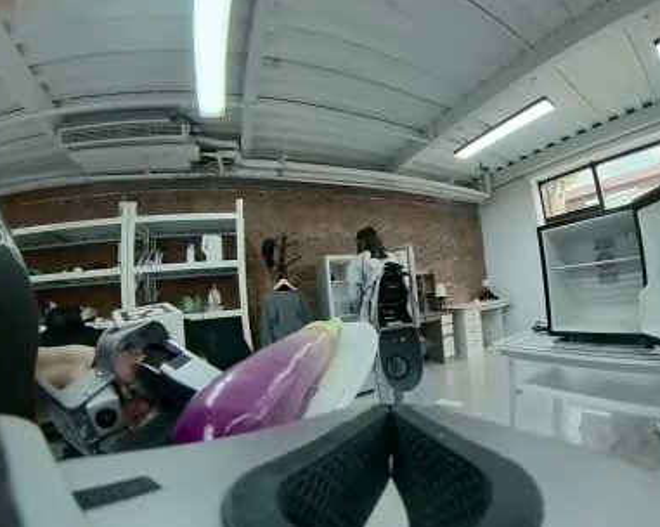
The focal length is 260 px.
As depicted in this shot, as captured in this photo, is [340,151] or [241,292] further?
[340,151]

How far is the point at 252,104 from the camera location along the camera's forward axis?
2.154 m

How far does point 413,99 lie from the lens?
2.338 meters

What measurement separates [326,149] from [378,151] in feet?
2.260

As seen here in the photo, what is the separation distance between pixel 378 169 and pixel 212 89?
255.6 cm

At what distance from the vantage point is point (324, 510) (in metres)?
0.065

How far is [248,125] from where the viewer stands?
2.458m

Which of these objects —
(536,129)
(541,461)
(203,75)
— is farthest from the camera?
(536,129)

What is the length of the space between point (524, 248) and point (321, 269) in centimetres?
318.3

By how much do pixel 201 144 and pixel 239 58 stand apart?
1084 millimetres

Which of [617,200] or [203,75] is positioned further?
[617,200]

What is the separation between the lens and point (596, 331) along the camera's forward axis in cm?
62.4

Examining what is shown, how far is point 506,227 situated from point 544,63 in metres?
2.904

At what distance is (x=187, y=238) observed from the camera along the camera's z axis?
112.78 inches

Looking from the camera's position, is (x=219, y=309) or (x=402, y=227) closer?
(x=219, y=309)

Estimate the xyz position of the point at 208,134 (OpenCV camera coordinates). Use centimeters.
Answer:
(-133.4, -136.1, 267.9)

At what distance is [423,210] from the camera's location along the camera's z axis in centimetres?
389.9

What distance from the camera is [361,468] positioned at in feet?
0.266

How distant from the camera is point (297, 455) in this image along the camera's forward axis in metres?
0.069

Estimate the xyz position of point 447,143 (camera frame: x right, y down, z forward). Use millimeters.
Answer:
(1462, -1610, 3034)

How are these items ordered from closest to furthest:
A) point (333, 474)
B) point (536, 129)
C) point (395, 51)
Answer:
1. point (333, 474)
2. point (395, 51)
3. point (536, 129)

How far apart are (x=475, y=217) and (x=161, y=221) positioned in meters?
4.593

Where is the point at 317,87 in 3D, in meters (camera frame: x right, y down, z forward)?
(-0.173, -1.600, 2.217)
